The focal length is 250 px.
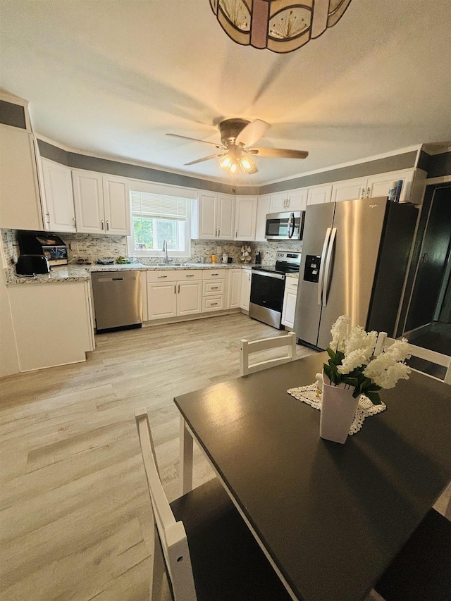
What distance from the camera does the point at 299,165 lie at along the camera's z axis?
11.2ft

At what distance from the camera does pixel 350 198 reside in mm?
3197

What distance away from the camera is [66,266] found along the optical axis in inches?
132

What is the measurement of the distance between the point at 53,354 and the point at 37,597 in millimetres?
2037

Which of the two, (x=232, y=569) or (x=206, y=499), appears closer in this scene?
(x=232, y=569)

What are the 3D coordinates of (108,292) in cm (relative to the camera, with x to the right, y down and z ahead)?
(-162, -12, 339)

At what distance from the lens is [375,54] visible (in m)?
1.41

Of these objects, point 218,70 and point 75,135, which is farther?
point 75,135

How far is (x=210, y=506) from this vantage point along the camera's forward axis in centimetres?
86

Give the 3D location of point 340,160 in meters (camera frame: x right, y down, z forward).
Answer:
(1.48, -1.80, 3.17)

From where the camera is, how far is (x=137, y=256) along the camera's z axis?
4129 millimetres

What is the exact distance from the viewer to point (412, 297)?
3.15 m

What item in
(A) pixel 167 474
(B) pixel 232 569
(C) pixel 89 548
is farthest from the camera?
(A) pixel 167 474

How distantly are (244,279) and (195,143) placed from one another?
236cm

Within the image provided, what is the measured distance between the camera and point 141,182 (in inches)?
149

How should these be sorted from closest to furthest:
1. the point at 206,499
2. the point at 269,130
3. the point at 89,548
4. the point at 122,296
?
the point at 206,499 → the point at 89,548 → the point at 269,130 → the point at 122,296

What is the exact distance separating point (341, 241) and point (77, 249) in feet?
11.8

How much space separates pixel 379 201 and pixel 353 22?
4.93 feet

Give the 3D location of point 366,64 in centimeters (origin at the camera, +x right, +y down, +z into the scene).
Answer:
(85, -142, 148)

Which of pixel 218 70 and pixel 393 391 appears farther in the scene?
pixel 218 70

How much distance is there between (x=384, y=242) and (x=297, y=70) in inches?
65.5

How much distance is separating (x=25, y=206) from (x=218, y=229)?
9.69ft

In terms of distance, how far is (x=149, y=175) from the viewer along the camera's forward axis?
383cm
